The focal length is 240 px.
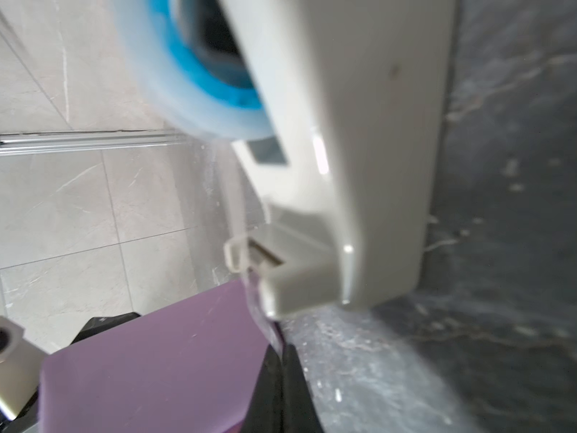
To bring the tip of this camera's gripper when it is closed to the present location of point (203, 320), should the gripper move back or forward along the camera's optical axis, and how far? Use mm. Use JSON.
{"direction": "forward", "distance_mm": 68}

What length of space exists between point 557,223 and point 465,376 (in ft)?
0.143

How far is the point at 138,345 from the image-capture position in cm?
14.5

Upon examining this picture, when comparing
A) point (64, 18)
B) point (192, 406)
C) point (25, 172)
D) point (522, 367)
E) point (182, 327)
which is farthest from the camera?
point (25, 172)

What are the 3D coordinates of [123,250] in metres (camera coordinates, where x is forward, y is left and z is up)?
(0.690, 0.478, -0.091)

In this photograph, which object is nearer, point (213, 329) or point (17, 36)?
point (213, 329)

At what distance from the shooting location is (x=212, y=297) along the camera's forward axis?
0.176 meters

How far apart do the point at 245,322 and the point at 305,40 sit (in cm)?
16.3

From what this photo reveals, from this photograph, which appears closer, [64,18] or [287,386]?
[287,386]

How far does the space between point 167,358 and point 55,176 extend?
0.770 metres

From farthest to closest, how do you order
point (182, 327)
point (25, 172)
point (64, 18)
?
1. point (25, 172)
2. point (64, 18)
3. point (182, 327)

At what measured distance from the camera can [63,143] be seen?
0.642 metres

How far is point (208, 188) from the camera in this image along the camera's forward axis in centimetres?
29.9

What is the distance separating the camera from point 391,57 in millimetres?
47

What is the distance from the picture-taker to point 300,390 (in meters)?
0.068

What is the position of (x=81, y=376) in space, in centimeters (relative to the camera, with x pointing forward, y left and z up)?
(13.0, 11.3, -8.2)

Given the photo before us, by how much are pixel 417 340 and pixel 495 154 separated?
5.5 centimetres

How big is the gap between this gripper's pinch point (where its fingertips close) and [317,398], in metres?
0.075

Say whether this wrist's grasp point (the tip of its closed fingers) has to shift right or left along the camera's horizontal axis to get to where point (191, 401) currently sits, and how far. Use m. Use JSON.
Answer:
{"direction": "left", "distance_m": 0.052}

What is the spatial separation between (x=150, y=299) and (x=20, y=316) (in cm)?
27.9

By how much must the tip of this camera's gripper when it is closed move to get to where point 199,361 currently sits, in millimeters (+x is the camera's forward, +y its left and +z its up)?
(52, 51, -32)

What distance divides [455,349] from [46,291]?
866 mm

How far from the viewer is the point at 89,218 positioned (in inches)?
26.14

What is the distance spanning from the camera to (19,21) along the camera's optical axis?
0.350 meters

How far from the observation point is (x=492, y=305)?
0.057 metres

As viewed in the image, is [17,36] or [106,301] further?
[106,301]

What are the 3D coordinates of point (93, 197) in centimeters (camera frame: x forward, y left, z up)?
(67.6, 55.2, 5.1)
